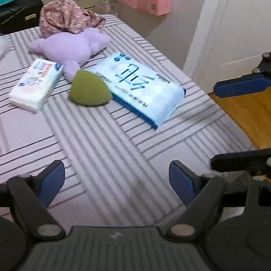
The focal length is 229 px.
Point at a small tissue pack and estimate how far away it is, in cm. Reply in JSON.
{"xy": [38, 83], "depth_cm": 26.5}
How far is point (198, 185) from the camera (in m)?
0.10
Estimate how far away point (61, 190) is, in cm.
20.1
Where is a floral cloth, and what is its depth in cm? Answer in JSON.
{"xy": [70, 16], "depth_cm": 31.1}
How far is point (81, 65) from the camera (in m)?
0.31
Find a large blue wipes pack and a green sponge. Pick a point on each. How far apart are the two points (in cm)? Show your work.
Large blue wipes pack: pixel (138, 86), depth ≈ 28.5 cm
Green sponge: pixel (89, 91), depth ≈ 26.0 cm
Offset across the image ≈ 5.9 cm
Depth offset = 28.5 - 26.0 = 2.5 cm
Total distance = √(offset across the image² + depth offset²) = √(5.9² + 2.5²) = 6.4 cm
